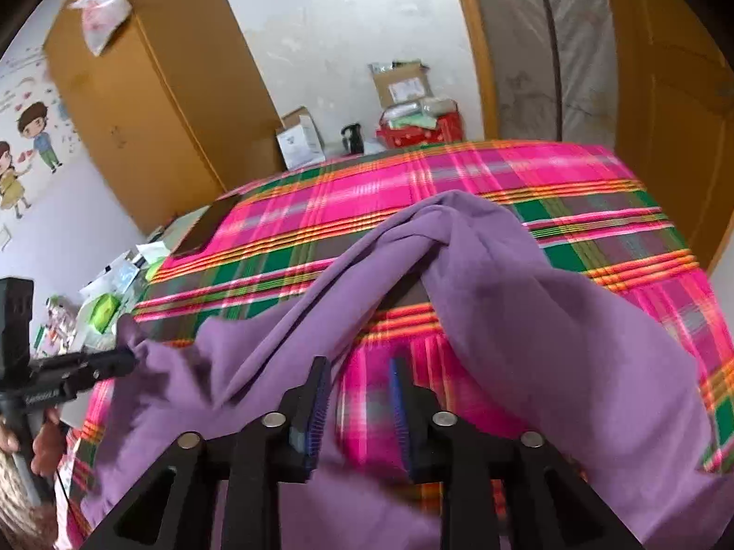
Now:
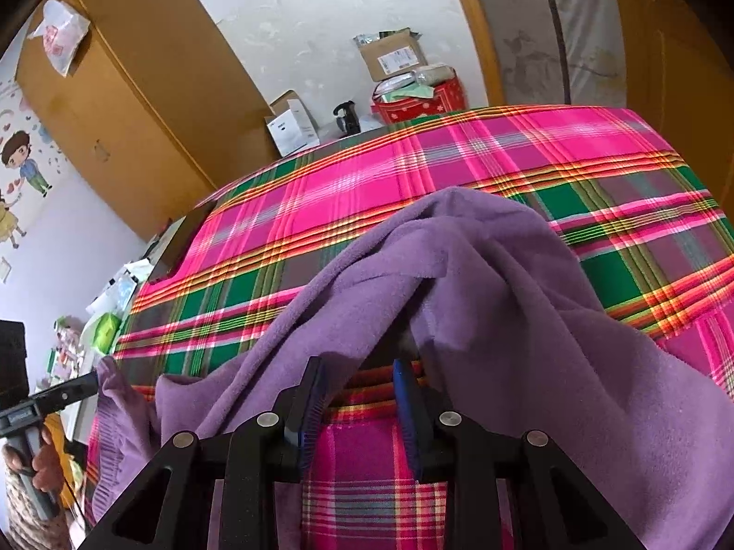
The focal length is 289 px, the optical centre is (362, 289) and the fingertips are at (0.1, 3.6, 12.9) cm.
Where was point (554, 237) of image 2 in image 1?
[525, 231]
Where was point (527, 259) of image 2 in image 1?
[503, 241]
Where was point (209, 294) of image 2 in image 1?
[245, 264]
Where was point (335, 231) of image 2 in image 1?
[360, 222]
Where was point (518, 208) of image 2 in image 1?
[501, 209]
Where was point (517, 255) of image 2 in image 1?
[496, 238]
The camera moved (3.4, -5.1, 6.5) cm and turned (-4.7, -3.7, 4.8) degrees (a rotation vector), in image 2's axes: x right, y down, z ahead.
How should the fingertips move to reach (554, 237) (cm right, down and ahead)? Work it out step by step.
Same point in image 1: (525, 231)
Lens distortion: too large to triangulate
Estimated depth ≈ 13.9 cm
Right of the camera ≈ 11.2 cm
Down from the camera ≈ -3.0 cm
From the fingertips = (right, down, depth) − fingertips = (11.2, -3.0, 13.9) − (0.1, 3.6, 12.9) = (11.1, -6.6, 1.0) cm
If I closed now, would that point be between the fingertips? no
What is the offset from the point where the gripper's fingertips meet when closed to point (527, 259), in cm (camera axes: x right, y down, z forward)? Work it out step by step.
Same point in image 1: (503, 241)
Lens distortion: too large to triangulate
Estimated depth ≈ 14.5 cm
Right of the camera ≈ 9.5 cm
Down from the camera ≈ -1.7 cm
From the fingertips = (right, down, depth) − fingertips = (9.5, -1.7, 14.5) − (0.1, 3.6, 12.9) = (9.4, -5.3, 1.6) cm
If I closed now, would that point be between the fingertips? no
